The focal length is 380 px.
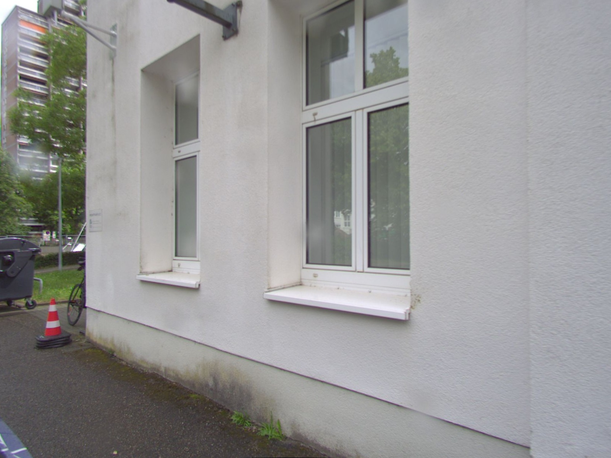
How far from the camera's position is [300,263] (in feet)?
10.0

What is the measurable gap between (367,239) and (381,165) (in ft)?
2.71

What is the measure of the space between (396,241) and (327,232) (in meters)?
0.68

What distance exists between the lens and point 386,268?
2.81 m

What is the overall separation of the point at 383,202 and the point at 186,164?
2.27m

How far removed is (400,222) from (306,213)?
0.75 metres

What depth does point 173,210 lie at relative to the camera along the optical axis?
14.5ft

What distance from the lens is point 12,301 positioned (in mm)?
7162

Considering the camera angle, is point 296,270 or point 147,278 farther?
point 147,278

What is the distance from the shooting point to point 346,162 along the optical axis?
3.51 m

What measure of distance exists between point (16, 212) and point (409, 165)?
177 feet

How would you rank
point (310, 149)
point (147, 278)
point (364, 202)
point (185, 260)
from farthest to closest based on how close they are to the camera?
1. point (185, 260)
2. point (147, 278)
3. point (310, 149)
4. point (364, 202)

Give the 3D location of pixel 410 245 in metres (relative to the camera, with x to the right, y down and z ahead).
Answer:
(0.81, 0.13, 2.98)

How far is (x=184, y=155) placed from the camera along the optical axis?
4.32 meters

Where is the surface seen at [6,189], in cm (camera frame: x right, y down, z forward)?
(-3696, -471, 4573)

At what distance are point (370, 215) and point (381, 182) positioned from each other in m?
0.28

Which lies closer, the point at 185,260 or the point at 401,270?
the point at 401,270

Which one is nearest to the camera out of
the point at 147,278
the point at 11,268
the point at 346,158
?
the point at 346,158

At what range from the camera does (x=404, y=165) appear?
10.1 ft

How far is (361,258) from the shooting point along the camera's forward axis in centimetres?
280

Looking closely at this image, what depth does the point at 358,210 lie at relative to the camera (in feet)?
11.3

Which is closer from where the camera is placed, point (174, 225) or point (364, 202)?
point (364, 202)

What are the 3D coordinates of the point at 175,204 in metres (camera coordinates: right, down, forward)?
(-1.53, -0.29, 4.42)
